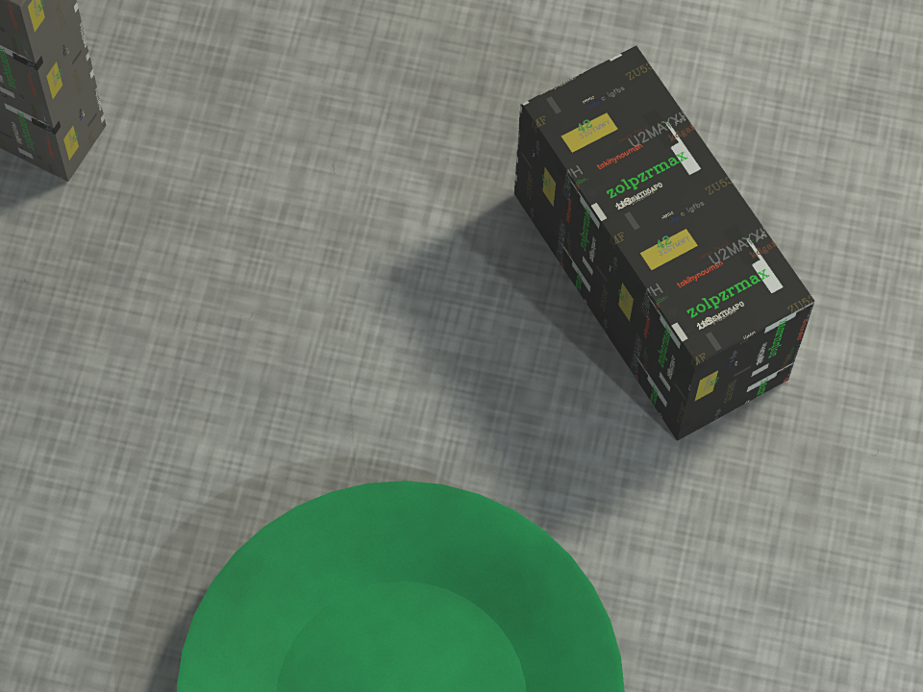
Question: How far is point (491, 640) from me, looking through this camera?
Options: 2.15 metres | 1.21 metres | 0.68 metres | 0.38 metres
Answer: 1.21 metres

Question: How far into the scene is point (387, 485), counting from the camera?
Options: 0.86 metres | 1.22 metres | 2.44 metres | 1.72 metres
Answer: 1.22 metres

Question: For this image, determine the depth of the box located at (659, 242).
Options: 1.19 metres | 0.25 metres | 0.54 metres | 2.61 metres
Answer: 1.19 metres

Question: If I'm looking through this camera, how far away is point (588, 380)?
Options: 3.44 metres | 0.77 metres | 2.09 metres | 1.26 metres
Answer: 1.26 metres

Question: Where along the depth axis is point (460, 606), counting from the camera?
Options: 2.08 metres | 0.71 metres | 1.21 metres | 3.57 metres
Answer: 1.21 metres

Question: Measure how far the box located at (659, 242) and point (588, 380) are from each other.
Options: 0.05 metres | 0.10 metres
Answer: 0.10 metres

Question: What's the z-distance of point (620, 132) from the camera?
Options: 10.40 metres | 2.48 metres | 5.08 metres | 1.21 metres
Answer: 1.21 metres

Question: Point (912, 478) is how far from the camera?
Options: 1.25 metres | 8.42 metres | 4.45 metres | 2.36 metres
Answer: 1.25 metres

